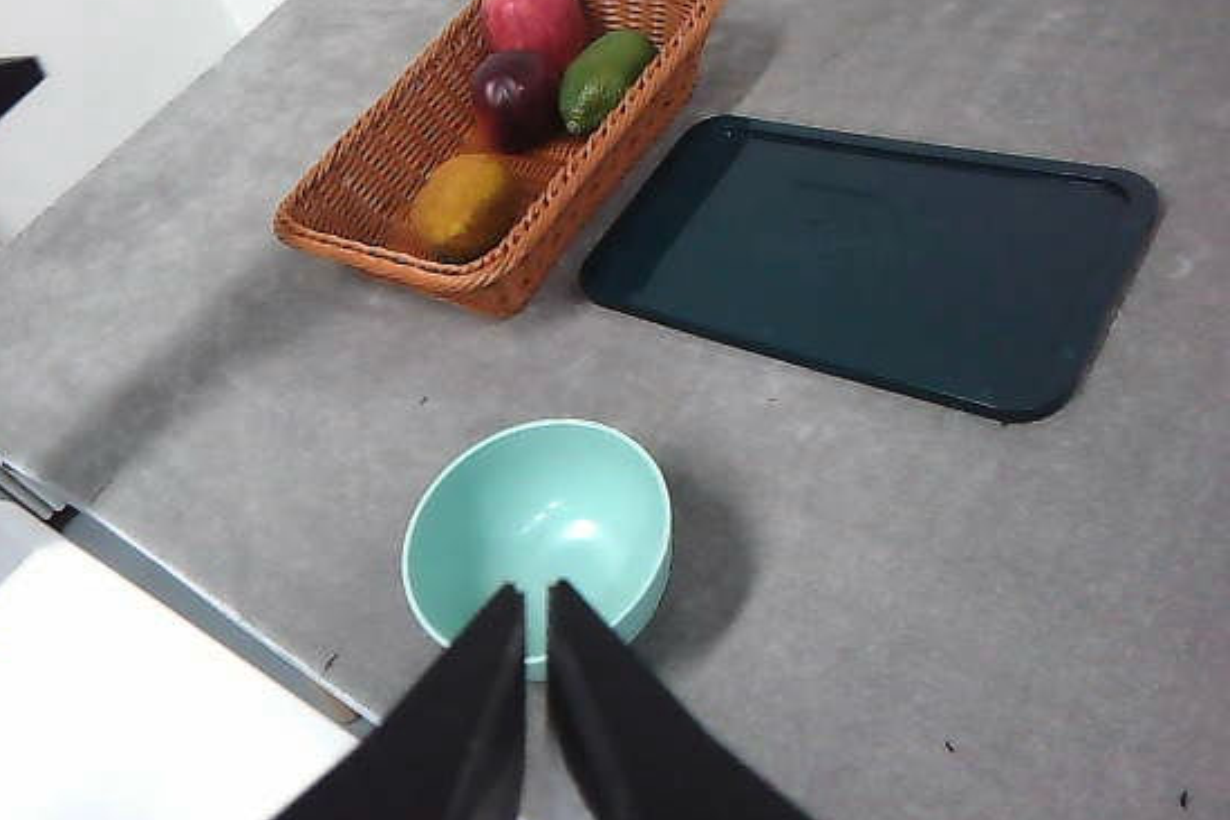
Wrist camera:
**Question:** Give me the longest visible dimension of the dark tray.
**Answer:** ~10.5 inches.

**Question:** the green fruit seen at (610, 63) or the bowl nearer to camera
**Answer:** The bowl.

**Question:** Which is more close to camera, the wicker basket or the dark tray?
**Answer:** The dark tray.

